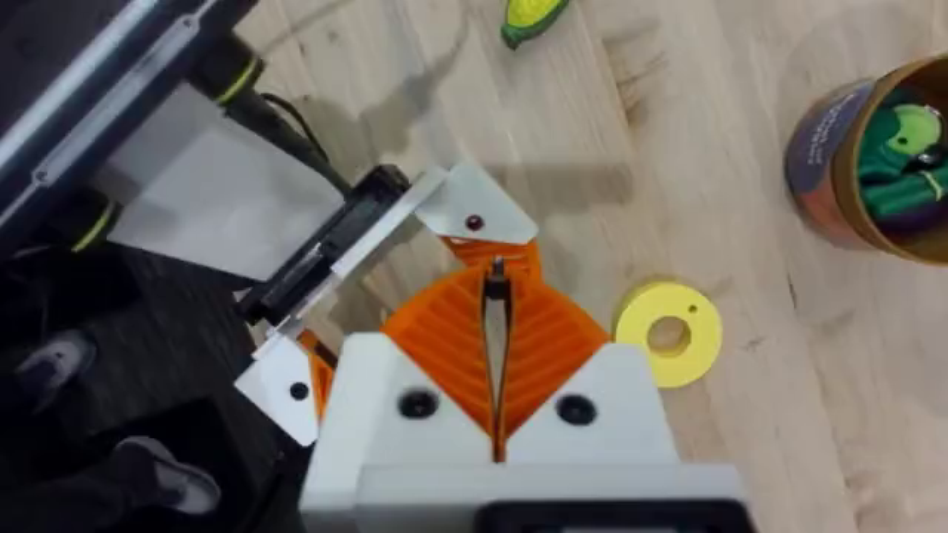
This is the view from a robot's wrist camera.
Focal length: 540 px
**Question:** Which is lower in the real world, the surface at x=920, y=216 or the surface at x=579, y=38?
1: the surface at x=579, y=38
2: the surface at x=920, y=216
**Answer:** 1

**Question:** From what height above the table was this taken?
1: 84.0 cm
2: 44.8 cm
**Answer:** 2

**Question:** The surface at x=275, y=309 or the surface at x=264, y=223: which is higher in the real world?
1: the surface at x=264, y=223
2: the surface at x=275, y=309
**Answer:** 1

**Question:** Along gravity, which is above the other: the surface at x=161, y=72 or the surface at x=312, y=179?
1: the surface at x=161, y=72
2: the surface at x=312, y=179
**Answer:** 1

